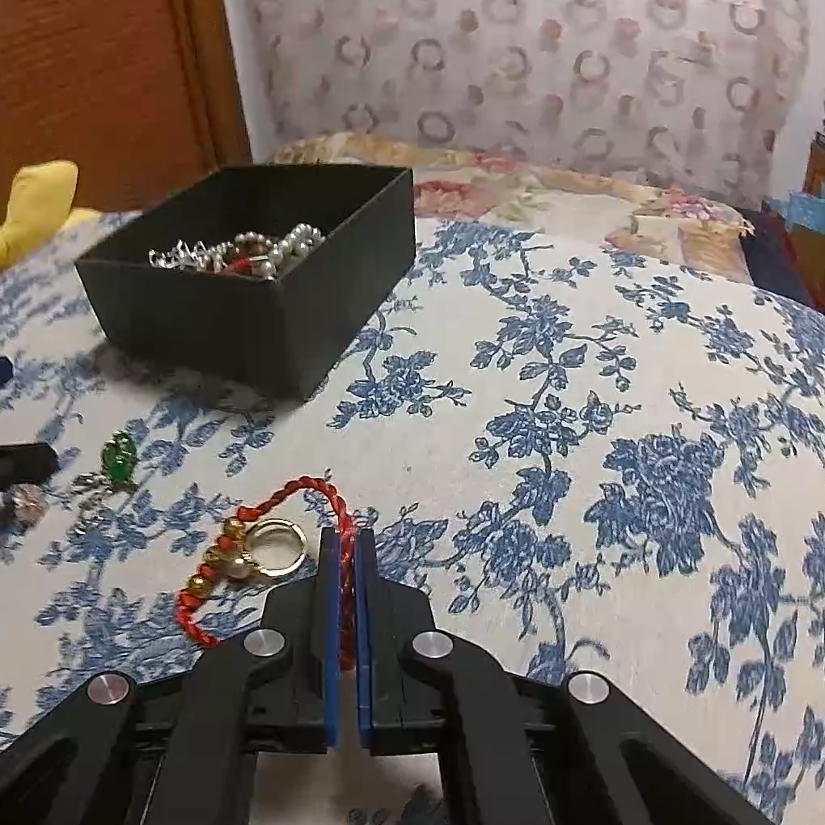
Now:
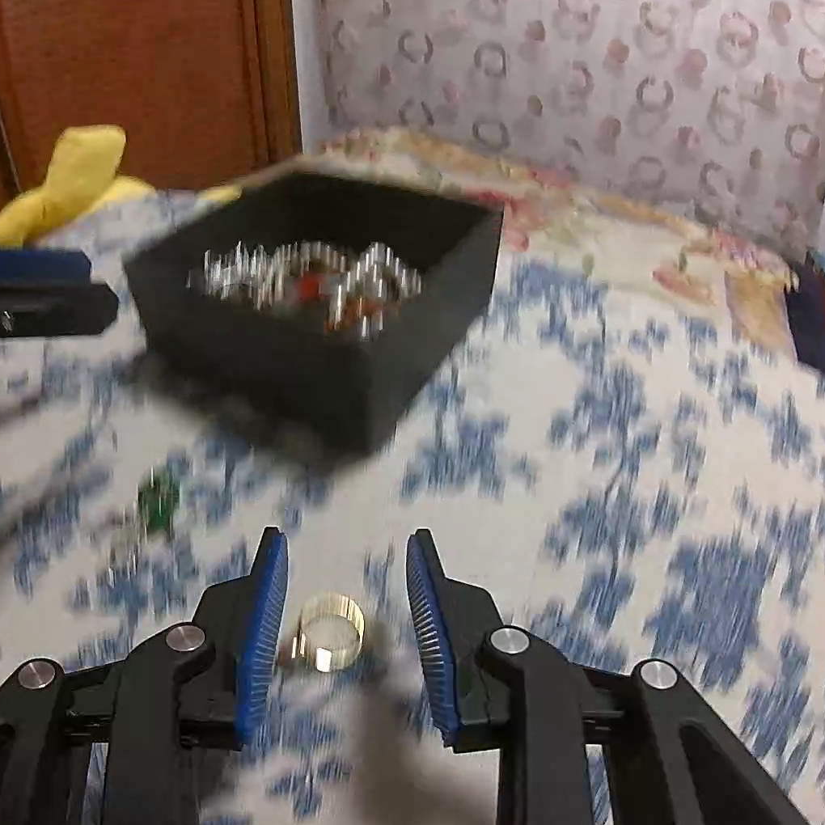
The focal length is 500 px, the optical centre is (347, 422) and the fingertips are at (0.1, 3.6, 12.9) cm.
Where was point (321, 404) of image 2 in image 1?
[257, 364]
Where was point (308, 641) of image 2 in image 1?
[253, 563]
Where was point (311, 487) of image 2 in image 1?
[253, 433]
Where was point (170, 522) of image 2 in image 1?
[130, 479]
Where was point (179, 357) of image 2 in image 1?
[132, 340]
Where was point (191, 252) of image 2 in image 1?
[136, 249]
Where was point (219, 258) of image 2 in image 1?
[163, 255]
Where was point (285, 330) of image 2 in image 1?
[213, 284]
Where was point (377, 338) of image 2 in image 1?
[288, 278]
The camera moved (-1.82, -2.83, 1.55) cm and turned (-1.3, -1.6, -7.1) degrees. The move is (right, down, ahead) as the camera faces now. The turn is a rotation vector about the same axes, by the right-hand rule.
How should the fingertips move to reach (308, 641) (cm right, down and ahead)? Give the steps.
In image 1: (253, 563)
Lens distortion: too large to triangulate
Depth ~ 13.9 cm
Right of the camera ~ -1.1 cm
Down from the camera ~ 6.6 cm
From the fingertips = (right, down, depth) - fingertips = (-1.1, 6.6, 13.9) - (0.1, 3.6, 12.9) = (-1.2, 3.0, 1.0) cm
Is that point where the fingertips would close? no
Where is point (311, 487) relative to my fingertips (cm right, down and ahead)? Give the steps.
In image 1: (253, 433)
Lens distortion: small
Corrected for the turn = (253, 433) rotated by (1.3, 1.6, 7.1) degrees = (267, 411)
Disparity in y = 411 - 487 = -76 px
Pixels from centre = 411 - 422 = -11 px
Depth = (focal length * move down - pixels from centre * move ahead) / disparity = (500 * (-2.83) - (-11) * 1.55) / (-76) = (-1415 - (-17.05)) / (-76) = -1397.95 / (-76) = 18.4 cm
Right of the camera = (x - centre x) * depth / focal length = (311 - 347) * 18.4 / 500 = -1.3 cm
Down from the camera = (y - centre y) * depth / focal length = (487 - 422) * 18.4 / 500 = 2.4 cm
From the fingertips = (right, down, depth) - fingertips = (-1.3, 2.4, 18.4) - (0.1, 3.6, 12.9) = (-1.4, -1.2, 5.5) cm
Is that point where the fingertips would close? no
